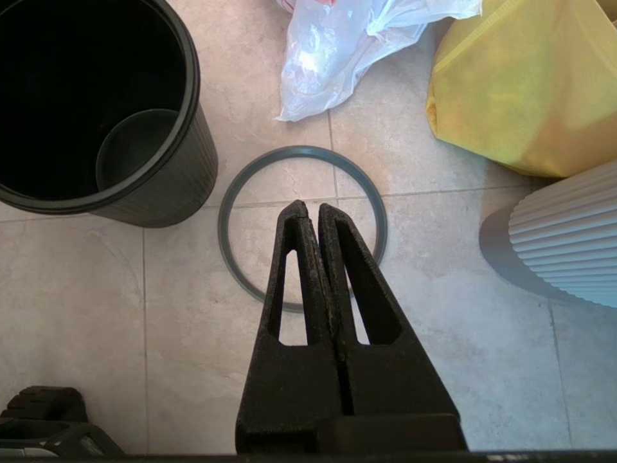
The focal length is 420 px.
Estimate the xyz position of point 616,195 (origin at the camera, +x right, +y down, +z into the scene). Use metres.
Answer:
(0.275, -0.032, 0.377)

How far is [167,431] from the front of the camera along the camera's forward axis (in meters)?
0.591

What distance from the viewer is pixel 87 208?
0.367m

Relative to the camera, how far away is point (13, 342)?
0.594m

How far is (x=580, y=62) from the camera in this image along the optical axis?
38.9 centimetres

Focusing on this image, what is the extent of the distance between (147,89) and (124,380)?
43.8cm

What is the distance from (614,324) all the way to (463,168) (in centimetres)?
32.3

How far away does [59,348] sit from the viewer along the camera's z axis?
59.6cm

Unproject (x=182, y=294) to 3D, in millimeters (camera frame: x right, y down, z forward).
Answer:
(-194, 96, 618)

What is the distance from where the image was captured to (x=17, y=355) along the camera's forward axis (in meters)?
0.592

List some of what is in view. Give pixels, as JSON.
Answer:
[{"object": "grey hoop", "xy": [256, 173]}]

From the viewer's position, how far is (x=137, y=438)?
1.930 feet

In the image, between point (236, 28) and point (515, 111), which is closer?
point (515, 111)

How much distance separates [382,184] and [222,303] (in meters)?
0.309

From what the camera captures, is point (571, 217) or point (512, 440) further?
point (512, 440)

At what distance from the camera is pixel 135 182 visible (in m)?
0.371

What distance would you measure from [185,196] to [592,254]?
18.23 inches

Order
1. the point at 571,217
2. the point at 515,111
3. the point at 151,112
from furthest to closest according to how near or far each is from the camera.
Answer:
1. the point at 151,112
2. the point at 515,111
3. the point at 571,217
